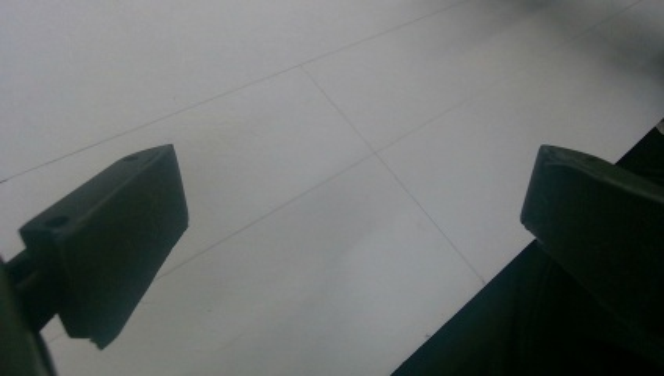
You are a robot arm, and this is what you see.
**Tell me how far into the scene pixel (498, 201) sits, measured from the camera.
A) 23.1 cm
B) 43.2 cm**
A) 23.1 cm

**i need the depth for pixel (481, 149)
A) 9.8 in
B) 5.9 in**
A) 9.8 in

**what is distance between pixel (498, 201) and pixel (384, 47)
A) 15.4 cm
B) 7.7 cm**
A) 15.4 cm

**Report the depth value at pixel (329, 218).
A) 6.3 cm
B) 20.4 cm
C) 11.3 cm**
B) 20.4 cm

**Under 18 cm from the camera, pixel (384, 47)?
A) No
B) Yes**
A) No

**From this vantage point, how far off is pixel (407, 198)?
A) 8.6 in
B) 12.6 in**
A) 8.6 in

